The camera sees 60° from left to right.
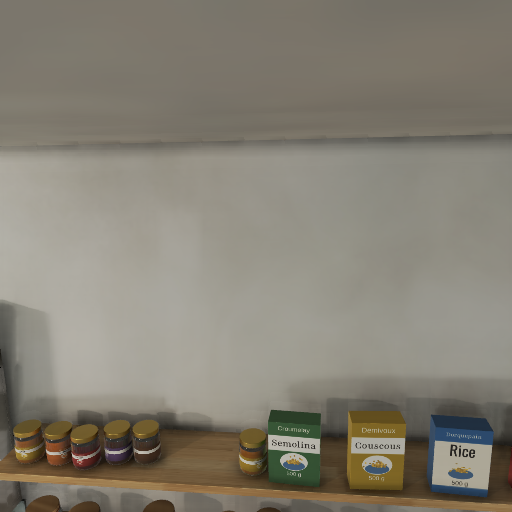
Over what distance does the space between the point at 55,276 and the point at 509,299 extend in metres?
1.188

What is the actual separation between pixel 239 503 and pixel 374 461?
19.90 inches

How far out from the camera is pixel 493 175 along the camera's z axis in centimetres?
105.0

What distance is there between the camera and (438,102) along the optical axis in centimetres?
43.9

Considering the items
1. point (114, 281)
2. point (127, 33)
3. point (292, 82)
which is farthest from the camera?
point (114, 281)

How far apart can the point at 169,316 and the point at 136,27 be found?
107.9 centimetres

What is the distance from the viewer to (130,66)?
0.254 m

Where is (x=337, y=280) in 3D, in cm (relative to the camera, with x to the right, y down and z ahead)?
(20.9, 6.3, 114.2)

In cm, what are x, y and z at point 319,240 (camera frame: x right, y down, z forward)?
(16.1, -3.9, 112.6)

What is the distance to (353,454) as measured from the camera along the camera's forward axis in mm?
1016

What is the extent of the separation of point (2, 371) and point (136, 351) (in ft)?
1.358

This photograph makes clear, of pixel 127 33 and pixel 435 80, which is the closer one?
pixel 127 33

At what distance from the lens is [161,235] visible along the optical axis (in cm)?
116.9

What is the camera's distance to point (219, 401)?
124.9cm

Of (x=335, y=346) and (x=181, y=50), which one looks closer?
(x=181, y=50)

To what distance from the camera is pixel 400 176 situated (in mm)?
1073

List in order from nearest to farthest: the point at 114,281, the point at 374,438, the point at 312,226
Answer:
the point at 374,438 → the point at 312,226 → the point at 114,281

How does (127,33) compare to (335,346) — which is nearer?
(127,33)

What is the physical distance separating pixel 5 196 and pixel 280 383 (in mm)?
896

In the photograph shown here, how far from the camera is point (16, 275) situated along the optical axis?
1.238m

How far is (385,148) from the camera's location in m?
1.064

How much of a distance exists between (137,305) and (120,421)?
0.304 metres

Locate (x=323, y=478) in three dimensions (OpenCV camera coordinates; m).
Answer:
(0.162, 0.535, 1.071)
